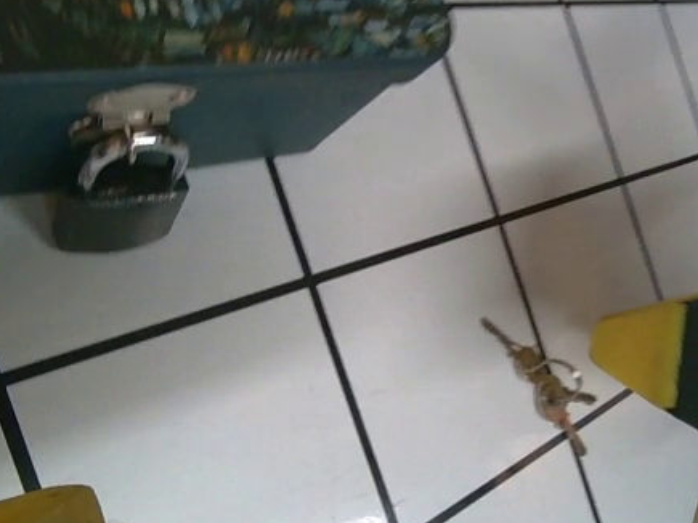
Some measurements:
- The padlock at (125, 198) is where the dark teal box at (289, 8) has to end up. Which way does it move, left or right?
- left
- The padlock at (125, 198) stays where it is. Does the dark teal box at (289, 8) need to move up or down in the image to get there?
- down
